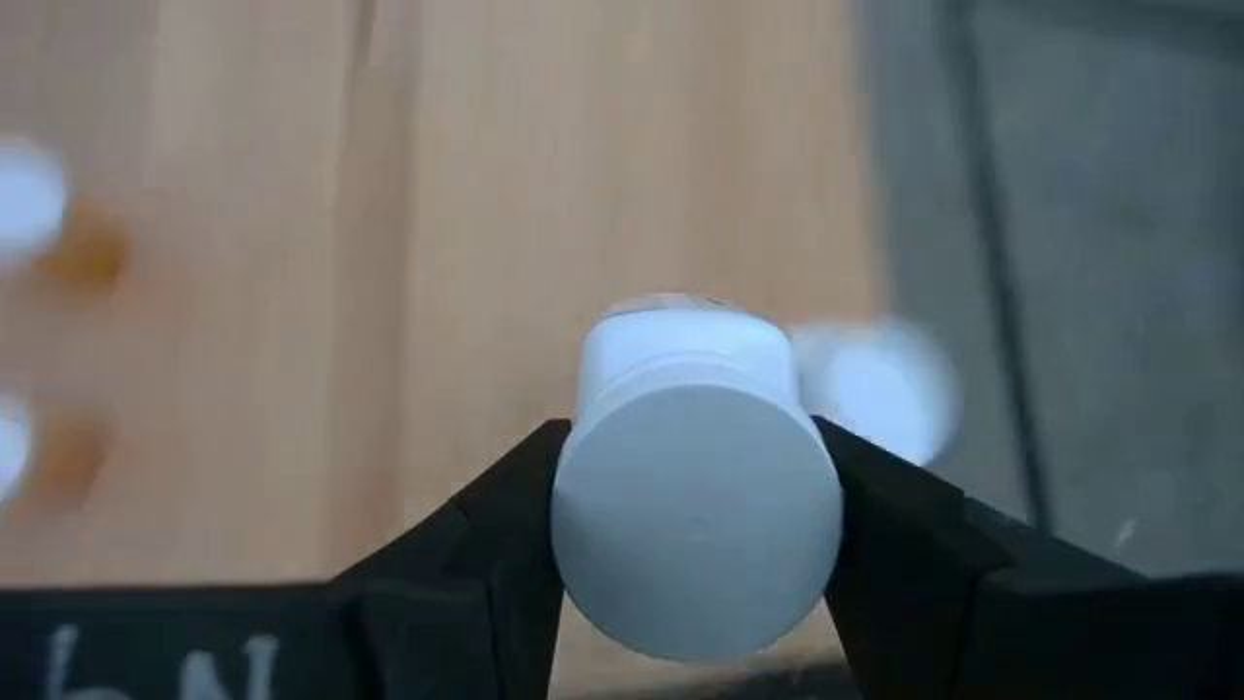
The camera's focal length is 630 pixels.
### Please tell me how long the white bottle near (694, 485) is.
Taking its longest dimension, the white bottle near (694, 485) measures about 5.5 cm.

